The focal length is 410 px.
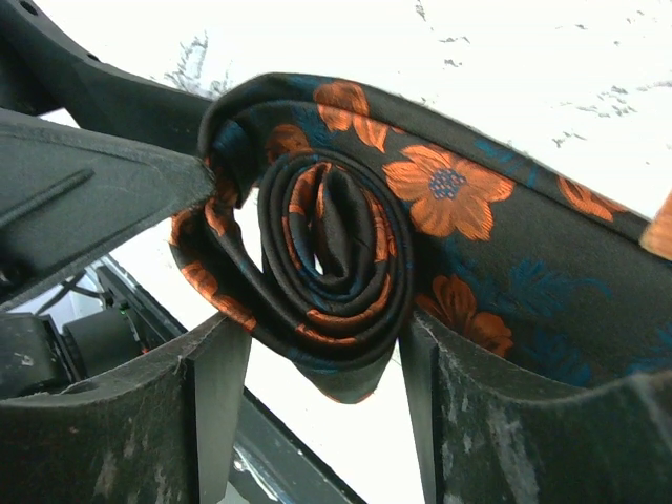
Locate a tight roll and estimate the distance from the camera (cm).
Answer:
[327,264], 13.5 cm

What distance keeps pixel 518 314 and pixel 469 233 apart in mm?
30

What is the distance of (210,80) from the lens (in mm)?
221

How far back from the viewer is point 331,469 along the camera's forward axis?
25.2 centimetres

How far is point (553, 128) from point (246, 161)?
106 millimetres

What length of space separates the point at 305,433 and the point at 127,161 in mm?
198

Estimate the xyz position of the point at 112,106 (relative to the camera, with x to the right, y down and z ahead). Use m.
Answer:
(-0.109, -0.071, 0.196)

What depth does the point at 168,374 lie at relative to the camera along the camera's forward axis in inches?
3.23

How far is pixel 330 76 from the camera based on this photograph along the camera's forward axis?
0.534 ft

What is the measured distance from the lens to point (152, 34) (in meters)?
0.25

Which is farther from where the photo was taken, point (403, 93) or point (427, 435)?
point (403, 93)

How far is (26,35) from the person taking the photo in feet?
0.59

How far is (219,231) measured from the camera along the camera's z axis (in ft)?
0.45

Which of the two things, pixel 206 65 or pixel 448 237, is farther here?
pixel 206 65

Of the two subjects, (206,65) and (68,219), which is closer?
(68,219)

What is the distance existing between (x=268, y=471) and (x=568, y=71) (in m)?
0.32

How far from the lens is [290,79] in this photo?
0.488 ft

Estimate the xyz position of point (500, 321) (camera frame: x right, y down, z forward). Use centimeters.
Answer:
(5.3, 2.2, 13.4)
